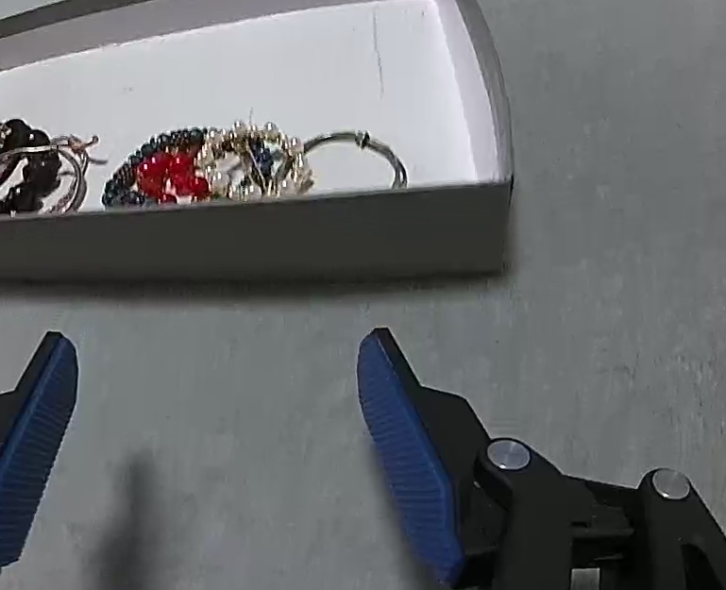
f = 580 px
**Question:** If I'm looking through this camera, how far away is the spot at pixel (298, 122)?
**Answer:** About 22.5 cm

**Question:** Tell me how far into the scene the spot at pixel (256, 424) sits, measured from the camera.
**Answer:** About 14.9 cm

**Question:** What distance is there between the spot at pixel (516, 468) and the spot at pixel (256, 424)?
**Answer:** About 8.4 cm

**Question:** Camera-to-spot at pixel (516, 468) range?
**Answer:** About 8.3 cm

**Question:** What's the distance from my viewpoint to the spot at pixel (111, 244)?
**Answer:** About 16.2 cm

